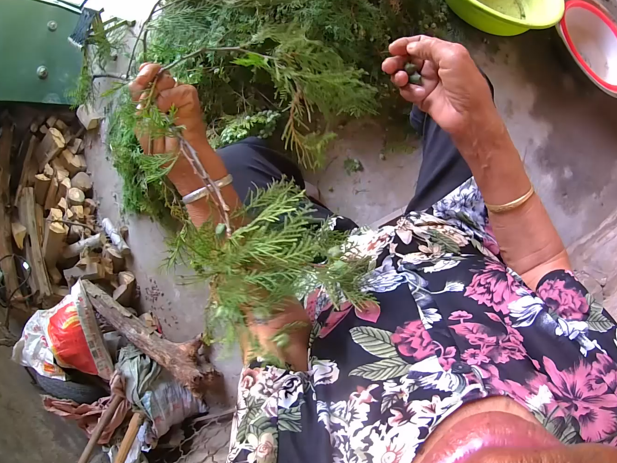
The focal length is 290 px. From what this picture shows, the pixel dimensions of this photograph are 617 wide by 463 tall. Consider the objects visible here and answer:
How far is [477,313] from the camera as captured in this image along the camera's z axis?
7.81 inches

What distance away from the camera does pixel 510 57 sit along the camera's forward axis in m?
0.619

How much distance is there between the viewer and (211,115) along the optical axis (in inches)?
32.30

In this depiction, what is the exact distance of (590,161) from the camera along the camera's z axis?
58.1 centimetres

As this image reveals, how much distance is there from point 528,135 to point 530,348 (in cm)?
81.8

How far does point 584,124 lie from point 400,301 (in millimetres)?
992

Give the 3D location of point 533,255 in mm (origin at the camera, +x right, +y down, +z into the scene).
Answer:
(247, 29, 243)

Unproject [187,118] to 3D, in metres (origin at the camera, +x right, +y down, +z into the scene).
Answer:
(-0.115, -0.102, 0.234)

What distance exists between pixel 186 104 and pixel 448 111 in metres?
0.244

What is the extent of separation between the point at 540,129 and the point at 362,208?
66.0 centimetres

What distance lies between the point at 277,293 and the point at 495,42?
1002mm

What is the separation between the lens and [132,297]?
120.6cm

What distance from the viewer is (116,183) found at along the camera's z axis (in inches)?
46.80

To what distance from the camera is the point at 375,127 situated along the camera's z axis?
80.8 cm

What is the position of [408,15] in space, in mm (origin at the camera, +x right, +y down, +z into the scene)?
(285, -672, 657)

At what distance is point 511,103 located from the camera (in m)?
0.665

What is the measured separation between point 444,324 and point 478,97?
194 millimetres

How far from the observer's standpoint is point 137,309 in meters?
1.227
